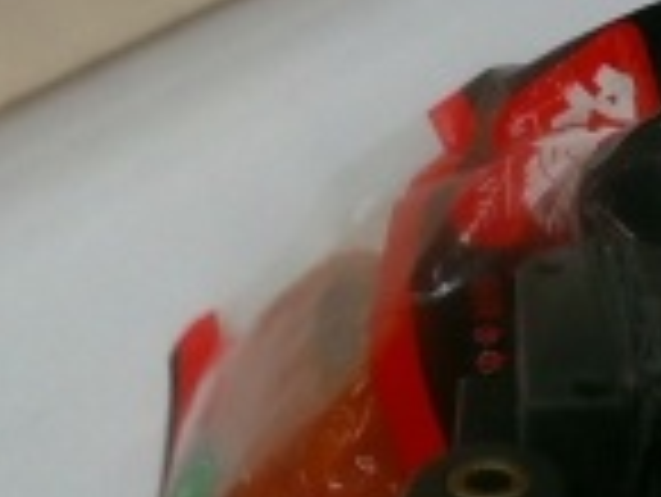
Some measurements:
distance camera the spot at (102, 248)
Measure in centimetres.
25.8
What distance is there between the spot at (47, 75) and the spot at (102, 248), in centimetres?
5.4
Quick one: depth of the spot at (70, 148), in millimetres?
278
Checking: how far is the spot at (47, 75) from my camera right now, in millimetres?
279
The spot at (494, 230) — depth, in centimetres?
12.0
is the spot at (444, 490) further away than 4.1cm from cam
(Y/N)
Y
